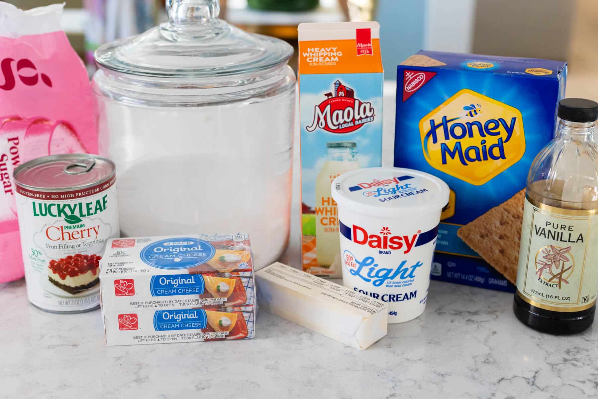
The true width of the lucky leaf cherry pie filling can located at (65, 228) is 0.082 m.
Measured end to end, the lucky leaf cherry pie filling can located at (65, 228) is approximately 0.128 m.
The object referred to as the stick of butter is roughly 0.114 m long.
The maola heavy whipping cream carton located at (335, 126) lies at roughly 0.799 m from the camera.
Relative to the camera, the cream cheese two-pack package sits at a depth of 0.729 m.
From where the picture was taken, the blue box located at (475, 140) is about 0.792 m away.
